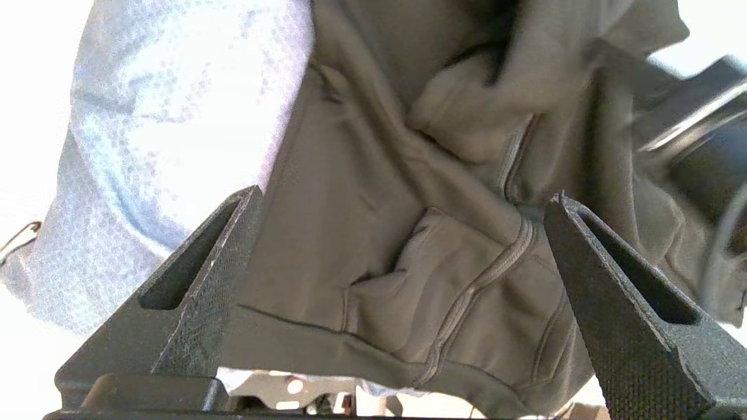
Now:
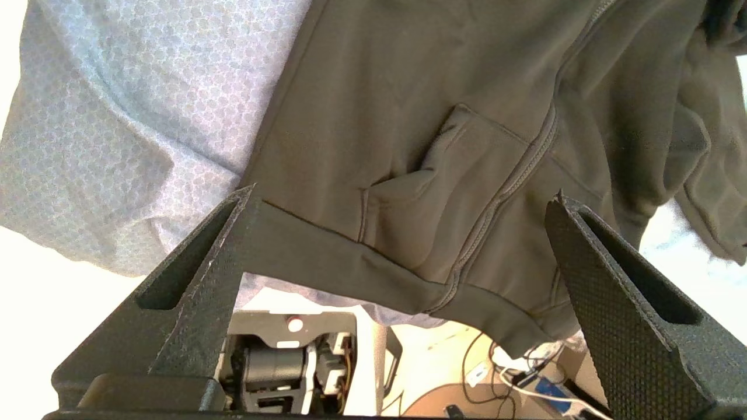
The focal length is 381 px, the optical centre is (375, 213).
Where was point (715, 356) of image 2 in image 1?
on the gripper
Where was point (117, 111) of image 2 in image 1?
hidden
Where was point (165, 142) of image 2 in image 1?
hidden
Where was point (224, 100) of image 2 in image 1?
hidden
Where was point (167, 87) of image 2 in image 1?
hidden
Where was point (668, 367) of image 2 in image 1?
on the gripper
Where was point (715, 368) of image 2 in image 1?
on the gripper
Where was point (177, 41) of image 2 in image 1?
hidden
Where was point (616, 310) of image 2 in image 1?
on the gripper
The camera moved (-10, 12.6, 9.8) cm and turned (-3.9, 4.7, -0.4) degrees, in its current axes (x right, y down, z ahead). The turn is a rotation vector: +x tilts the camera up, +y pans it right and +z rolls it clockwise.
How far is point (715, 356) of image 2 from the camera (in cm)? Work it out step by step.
In image 1: it moves with the camera, so can't triangulate
Estimated depth ≈ 7.0 cm
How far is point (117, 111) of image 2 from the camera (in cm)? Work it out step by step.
In image 1: hidden, so can't triangulate
Estimated depth ≈ 19.2 cm
